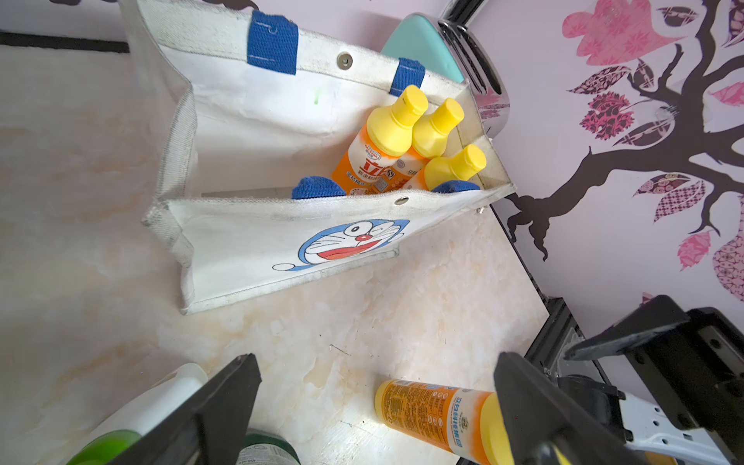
Operator: Next target the smooth yellow cap at <412, 104>: what gripper-frame move gets the fingertips there in centimetres? Leave out the unit. Use signs: + is right and up and forward.
Robot: [3.5, 7.1, 20.1]
